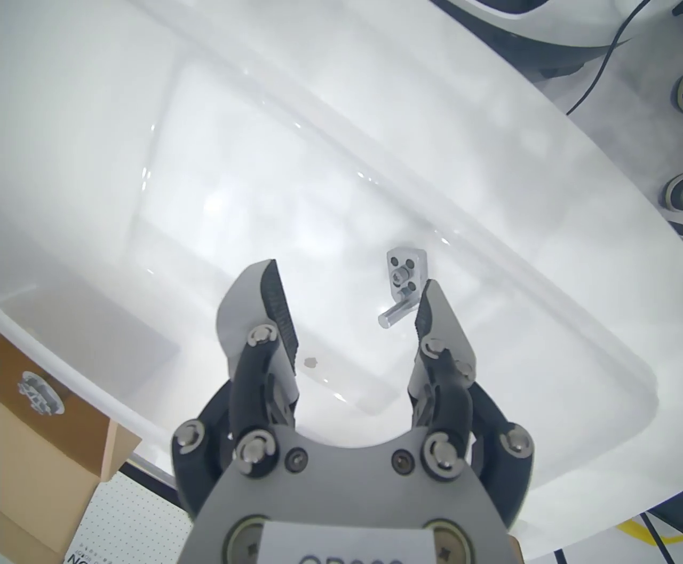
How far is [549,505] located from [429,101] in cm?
40.2

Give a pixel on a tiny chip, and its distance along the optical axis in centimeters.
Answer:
[309,361], 22.3 centimeters

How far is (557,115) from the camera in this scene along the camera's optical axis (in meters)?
0.12

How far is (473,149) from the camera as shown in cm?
13.9

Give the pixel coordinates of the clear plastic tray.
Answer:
(240,160)

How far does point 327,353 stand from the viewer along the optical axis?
21.6cm

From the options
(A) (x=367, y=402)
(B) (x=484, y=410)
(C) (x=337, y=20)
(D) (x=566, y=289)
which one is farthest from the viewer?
(A) (x=367, y=402)

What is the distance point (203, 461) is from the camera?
65 millimetres

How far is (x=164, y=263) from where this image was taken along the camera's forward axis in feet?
0.68

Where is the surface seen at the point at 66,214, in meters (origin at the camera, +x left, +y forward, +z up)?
(0.228, 0.205, 0.058)

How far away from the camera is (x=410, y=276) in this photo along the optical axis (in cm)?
16.5

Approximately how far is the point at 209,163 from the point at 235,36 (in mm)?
74

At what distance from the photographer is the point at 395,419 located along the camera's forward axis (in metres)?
0.23

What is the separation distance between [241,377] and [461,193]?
0.497ft

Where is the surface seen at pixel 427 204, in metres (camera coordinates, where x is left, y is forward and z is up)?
(-0.059, 0.156, 0.047)

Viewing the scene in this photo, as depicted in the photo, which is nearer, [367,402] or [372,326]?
[372,326]

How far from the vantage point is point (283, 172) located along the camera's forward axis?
0.16 meters

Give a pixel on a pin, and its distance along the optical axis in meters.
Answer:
(403, 284), 0.168 meters

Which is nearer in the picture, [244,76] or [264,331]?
[264,331]
